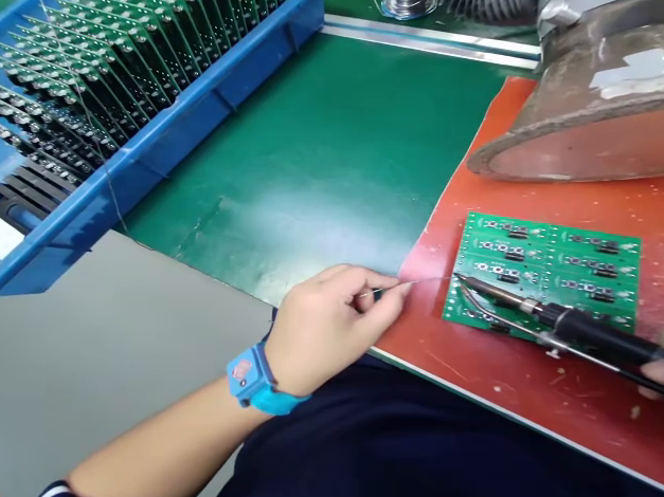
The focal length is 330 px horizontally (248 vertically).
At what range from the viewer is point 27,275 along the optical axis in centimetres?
30.0

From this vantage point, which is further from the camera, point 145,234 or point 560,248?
point 145,234

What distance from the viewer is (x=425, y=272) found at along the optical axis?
0.945ft

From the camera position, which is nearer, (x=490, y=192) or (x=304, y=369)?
(x=304, y=369)

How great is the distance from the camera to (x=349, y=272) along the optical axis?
0.232m

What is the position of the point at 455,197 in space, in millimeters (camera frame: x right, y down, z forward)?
(111, -62, 296)

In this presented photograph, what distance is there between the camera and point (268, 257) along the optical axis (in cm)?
31.3

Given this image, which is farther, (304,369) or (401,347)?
(401,347)

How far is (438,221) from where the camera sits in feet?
0.964

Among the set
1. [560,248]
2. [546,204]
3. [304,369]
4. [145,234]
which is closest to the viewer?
[304,369]

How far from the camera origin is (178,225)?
13.34 inches

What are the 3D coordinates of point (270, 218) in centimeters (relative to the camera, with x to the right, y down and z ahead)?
(-6.1, -4.1, 32.1)

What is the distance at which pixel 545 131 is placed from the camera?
15.9 centimetres

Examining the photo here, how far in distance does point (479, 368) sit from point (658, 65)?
268 millimetres

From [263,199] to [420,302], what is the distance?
19.2 centimetres

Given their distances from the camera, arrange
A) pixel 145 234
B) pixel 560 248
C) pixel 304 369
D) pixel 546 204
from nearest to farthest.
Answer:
1. pixel 304 369
2. pixel 560 248
3. pixel 546 204
4. pixel 145 234

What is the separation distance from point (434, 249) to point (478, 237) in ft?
0.125

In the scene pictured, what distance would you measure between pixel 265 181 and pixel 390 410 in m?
0.306

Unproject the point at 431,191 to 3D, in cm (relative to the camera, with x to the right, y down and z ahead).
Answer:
(9.2, -7.1, 30.2)

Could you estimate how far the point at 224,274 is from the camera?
0.316 metres

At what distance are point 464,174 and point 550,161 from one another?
0.065 metres

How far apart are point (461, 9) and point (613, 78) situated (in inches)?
8.26

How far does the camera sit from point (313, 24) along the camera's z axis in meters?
0.342
